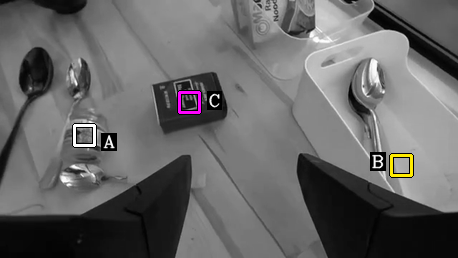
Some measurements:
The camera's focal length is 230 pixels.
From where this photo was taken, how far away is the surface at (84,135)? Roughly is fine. About 24 centimeters.
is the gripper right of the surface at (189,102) Yes.
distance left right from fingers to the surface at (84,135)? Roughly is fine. 16 centimeters to the left.
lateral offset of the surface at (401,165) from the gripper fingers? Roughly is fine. 19 centimeters to the right.
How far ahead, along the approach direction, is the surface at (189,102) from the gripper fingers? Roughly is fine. About 17 centimeters.
